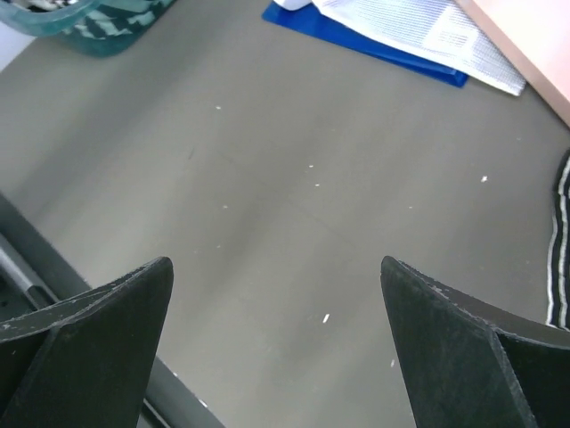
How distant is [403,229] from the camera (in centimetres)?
30.6

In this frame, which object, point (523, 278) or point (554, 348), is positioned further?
point (523, 278)

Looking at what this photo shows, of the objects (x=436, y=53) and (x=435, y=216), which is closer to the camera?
(x=435, y=216)

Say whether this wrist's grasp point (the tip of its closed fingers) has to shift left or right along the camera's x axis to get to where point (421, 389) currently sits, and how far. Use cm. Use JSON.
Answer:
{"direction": "right", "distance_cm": 4.6}

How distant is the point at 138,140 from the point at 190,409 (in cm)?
28.1

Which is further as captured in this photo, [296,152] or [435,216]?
[296,152]

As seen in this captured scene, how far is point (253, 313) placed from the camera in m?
0.305

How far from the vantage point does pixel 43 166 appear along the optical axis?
0.405 meters

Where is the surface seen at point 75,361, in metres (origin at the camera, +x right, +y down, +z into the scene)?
(-0.048, 0.033, 0.079)

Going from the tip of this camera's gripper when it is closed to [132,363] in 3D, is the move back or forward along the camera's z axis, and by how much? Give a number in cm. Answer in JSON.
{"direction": "back", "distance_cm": 4.0}

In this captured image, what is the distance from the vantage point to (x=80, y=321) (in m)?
0.081

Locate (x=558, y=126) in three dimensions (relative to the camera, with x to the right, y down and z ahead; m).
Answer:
(0.247, -0.082, 0.311)

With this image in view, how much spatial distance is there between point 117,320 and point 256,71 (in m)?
0.353

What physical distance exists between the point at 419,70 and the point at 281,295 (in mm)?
263

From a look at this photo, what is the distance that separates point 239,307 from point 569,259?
272mm

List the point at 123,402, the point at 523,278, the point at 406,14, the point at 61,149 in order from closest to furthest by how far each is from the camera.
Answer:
the point at 123,402, the point at 523,278, the point at 406,14, the point at 61,149

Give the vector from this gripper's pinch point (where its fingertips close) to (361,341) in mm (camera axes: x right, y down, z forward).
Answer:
(65, 81, 133)

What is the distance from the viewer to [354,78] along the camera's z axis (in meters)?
0.367

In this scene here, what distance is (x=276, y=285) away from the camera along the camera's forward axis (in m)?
0.310

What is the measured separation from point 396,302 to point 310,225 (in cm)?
19.5

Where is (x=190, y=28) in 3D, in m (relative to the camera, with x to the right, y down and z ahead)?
(-0.120, -0.237, 0.436)

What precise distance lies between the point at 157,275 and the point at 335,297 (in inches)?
7.71

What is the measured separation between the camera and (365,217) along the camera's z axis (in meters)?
0.316

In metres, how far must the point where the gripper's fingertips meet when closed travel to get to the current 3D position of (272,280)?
0.167

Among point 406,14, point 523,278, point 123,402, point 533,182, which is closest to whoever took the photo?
point 123,402

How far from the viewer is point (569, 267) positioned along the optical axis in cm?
27.1

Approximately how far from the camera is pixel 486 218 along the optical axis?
0.972 feet
